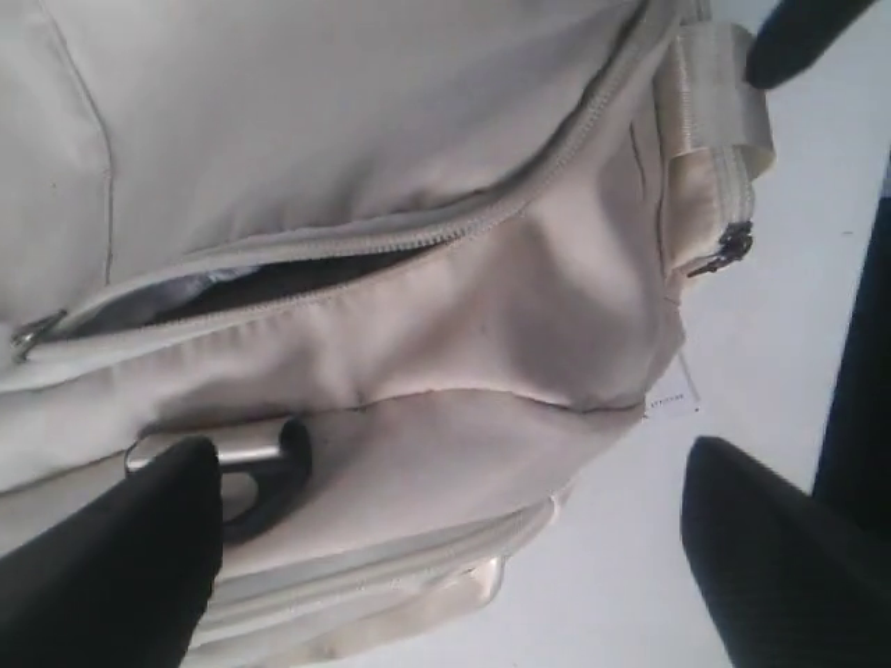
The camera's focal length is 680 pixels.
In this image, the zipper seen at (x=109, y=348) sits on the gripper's left.
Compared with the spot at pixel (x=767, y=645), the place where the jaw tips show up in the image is higher.
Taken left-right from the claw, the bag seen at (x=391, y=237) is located 1.4cm left.
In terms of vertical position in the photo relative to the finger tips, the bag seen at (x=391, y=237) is further up.
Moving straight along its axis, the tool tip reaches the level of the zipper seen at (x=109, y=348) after 6.0cm.
